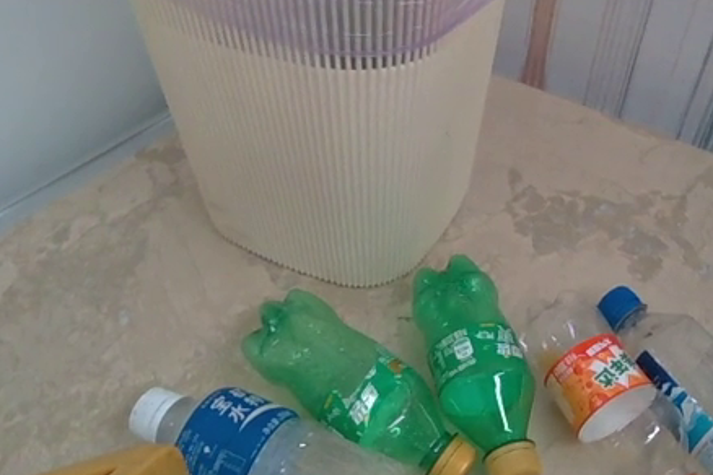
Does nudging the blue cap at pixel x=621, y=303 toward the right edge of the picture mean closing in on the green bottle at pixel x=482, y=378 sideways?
no
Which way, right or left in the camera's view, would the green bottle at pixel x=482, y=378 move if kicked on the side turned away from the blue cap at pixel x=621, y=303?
right
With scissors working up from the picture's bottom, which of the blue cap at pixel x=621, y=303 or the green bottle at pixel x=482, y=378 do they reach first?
the green bottle
